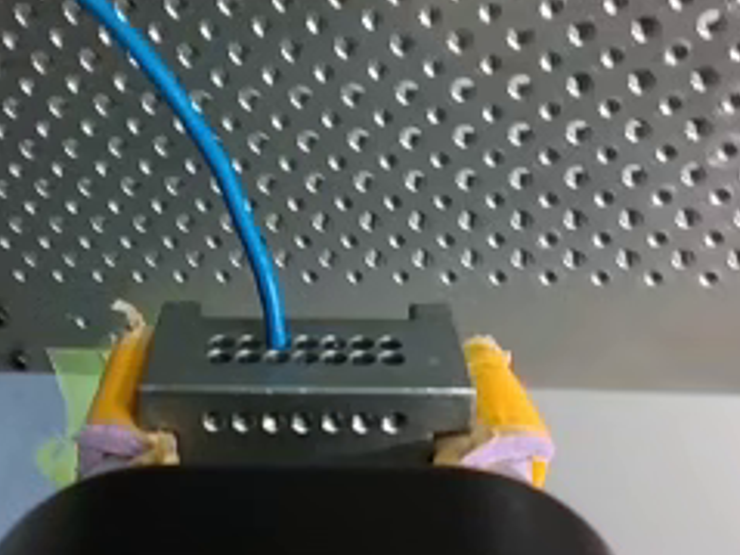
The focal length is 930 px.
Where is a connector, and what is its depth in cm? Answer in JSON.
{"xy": [295, 367], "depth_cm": 11.5}
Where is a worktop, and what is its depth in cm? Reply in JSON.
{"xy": [639, 63], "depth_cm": 31.9}
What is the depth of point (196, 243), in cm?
40.7
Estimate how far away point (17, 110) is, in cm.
38.4
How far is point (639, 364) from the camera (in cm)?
40.4
